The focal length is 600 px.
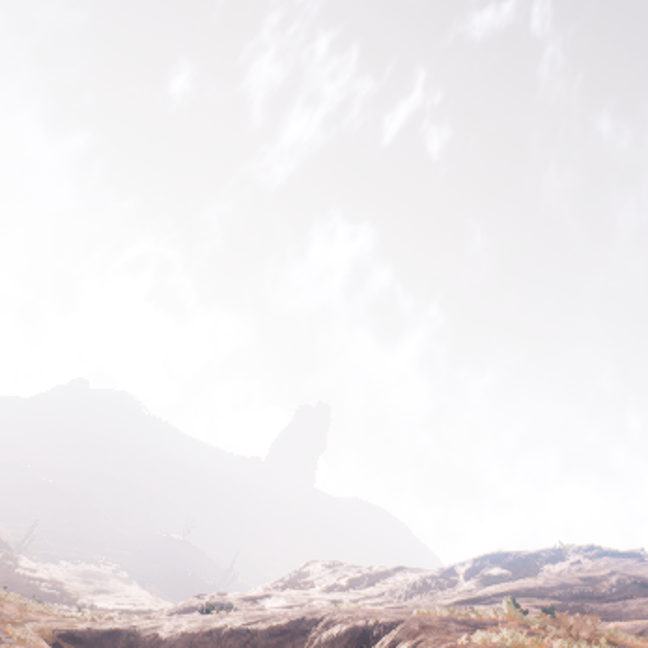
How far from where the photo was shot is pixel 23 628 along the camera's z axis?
15.7 metres

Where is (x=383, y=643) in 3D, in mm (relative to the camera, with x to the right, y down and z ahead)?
(910, 5714, 11589)

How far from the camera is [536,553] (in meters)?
37.9

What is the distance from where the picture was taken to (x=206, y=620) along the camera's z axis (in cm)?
1669

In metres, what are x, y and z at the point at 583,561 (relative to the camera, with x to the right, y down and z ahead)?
(13.00, 12.15, 34.63)

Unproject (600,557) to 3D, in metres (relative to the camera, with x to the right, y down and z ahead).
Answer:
(13.74, 11.83, 34.42)

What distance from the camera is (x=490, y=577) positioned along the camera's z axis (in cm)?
3681

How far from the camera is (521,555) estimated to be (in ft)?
126

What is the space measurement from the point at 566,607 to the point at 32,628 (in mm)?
17251

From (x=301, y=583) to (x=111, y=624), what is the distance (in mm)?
42514

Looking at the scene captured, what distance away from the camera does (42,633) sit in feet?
51.3

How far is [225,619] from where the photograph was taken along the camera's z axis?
656 inches

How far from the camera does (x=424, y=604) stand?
23.2 meters

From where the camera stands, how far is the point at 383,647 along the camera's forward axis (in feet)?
37.3
